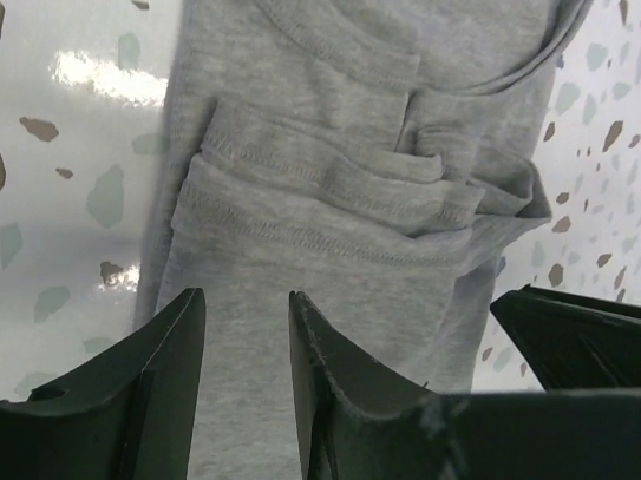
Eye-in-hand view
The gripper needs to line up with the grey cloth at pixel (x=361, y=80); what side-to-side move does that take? Right by 48 mm.
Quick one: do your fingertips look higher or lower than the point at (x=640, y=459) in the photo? Higher.
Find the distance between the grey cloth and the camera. About 198 mm.
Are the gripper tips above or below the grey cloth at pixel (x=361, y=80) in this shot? Below.
